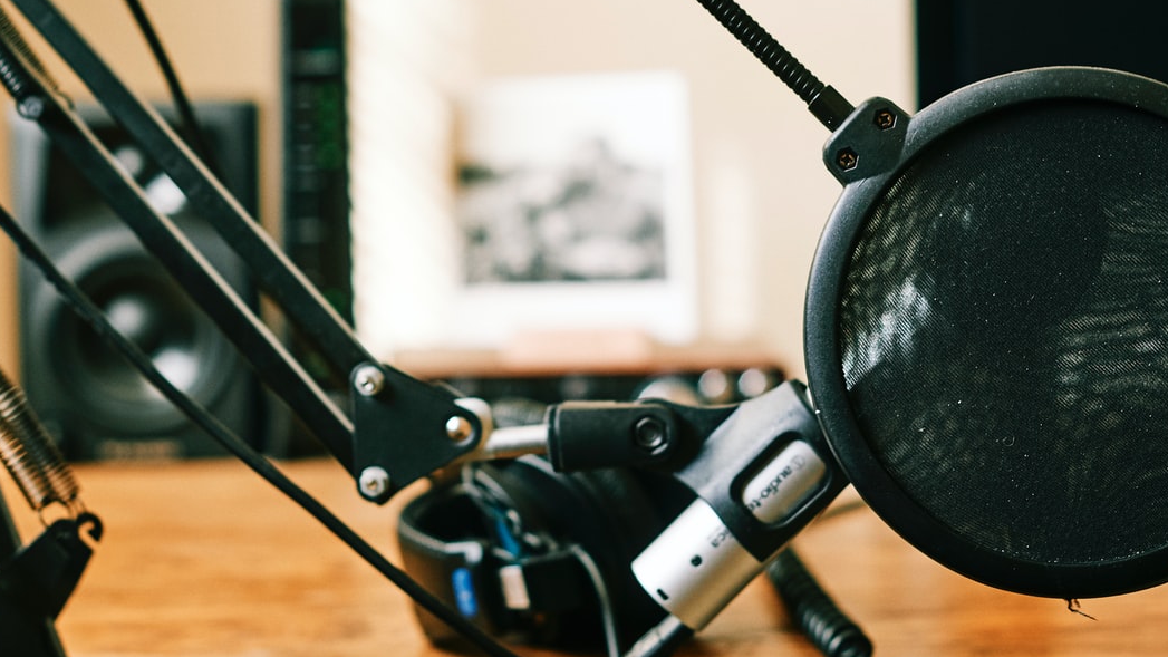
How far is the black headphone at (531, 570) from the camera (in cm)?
54.9
